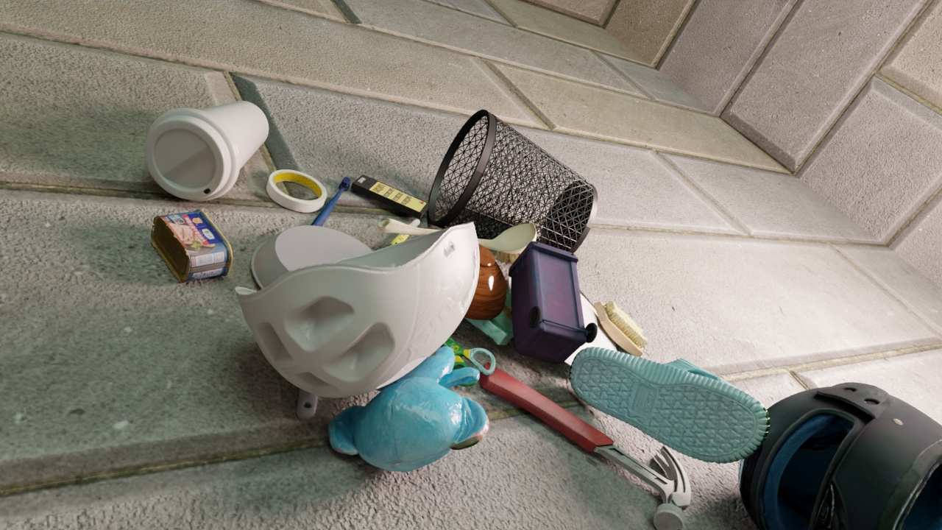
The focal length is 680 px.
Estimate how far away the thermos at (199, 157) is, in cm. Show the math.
Edges: (146, 138), (266, 138)
True size across the view ≈ 18.2 cm
Apparent size = 266 − 146 = 120 px
Distance = focal length × true size ÷ apparent size = 680 × 18.2 ÷ 120 = 103.1 cm
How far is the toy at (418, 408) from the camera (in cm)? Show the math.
Edges: (345, 454), (477, 369)
True size across the view ≈ 17.8 cm
Apparent size = √((477 − 345)² + (454 − 369)²) = 157 px
Distance = focal length × true size ÷ apparent size = 680 × 17.8 ÷ 157 = 77.1 cm
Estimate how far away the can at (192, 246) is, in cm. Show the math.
Edges: (153, 246), (230, 246)
True size across the view ≈ 9.9 cm
Apparent size = 230 − 153 = 77 px
Distance = focal length × true size ÷ apparent size = 680 × 9.9 ÷ 77 = 87.4 cm
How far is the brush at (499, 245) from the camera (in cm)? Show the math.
Edges: (379, 228), (538, 234)
True size across the view ≈ 25.5 cm
Apparent size = √((538 − 379)² + (234 − 228)²) = 159 px
Distance = focal length × true size ÷ apparent size = 680 × 25.5 ÷ 159 = 109.1 cm
